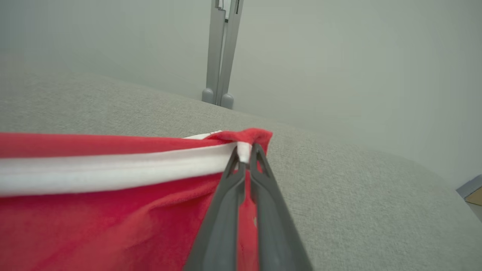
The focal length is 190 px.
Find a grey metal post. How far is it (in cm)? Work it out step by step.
Pixel: (217, 52)
Endpoints: (208, 51), (234, 54)
Span in pixels = √((234 − 208)² + (54 − 51)²) = 26 px
Physical span ≈ 7.6 cm
Distance = focal length × physical span / span in pixels = 190 × 7.6 / 26 = 55.5 cm
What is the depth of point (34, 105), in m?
0.225
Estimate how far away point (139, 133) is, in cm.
22.5
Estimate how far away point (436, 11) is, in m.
0.387
